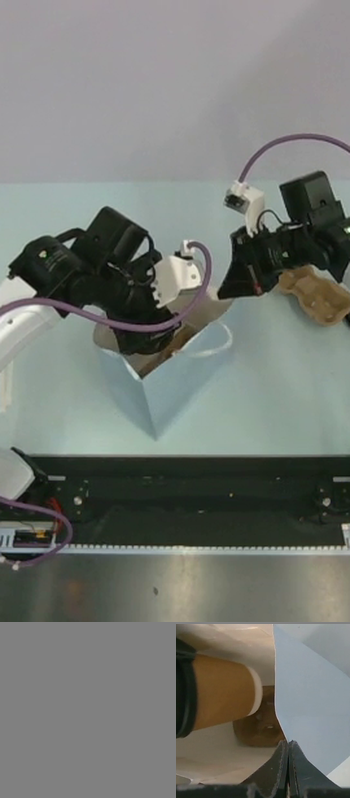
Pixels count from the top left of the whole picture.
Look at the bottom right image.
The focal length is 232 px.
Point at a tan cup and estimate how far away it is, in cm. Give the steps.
Position in the image: (221, 690)
Edges: (227, 661), (227, 721)
Size in the image = 721 - 661 = 60 px
Real size ≈ 6.1 cm
Distance = focal length × real size / size in the image = 232 × 6.1 / 60 = 23.6 cm
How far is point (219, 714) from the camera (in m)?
0.224
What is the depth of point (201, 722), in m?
0.209
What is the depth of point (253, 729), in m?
0.380
